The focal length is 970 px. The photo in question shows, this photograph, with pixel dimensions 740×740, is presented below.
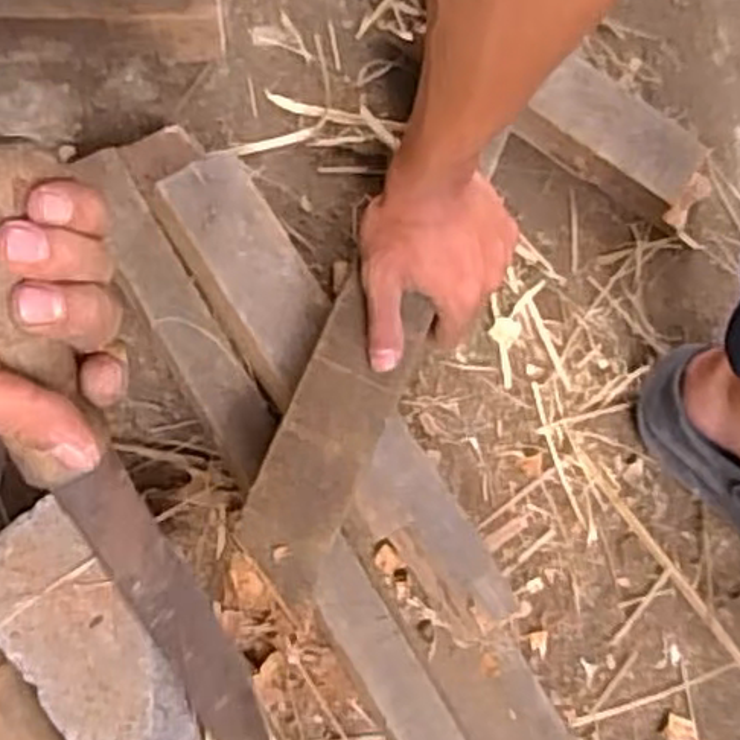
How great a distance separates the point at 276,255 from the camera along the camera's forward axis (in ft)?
2.06

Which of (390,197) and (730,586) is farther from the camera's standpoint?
(730,586)

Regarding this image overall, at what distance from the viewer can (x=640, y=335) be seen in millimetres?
726

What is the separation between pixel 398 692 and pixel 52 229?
398 mm

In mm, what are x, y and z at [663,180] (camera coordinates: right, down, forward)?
(216, -140, 718)

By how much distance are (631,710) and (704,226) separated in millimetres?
369

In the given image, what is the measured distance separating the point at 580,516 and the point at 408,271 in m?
0.23

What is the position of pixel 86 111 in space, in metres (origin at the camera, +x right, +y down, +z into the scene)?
(-0.214, -0.195, 0.732)

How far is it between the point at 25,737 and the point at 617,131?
0.58 meters

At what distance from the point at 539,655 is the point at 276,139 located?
419 millimetres

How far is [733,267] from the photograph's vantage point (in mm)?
749

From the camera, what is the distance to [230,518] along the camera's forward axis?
0.66 m

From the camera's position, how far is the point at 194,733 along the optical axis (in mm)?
605

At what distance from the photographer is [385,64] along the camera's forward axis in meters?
0.76

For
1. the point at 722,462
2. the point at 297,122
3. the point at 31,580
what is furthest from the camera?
the point at 297,122

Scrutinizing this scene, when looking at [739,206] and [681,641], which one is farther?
[739,206]

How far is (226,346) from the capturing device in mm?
630

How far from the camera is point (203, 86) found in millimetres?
739

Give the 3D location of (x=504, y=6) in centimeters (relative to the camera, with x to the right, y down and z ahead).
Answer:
(5.5, -14.7, 39.5)

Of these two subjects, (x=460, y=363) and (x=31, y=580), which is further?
(x=460, y=363)

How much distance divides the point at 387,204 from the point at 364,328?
0.07 metres

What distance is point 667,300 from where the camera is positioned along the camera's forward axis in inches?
29.21

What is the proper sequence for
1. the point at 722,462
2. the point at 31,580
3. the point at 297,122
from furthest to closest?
1. the point at 297,122
2. the point at 722,462
3. the point at 31,580
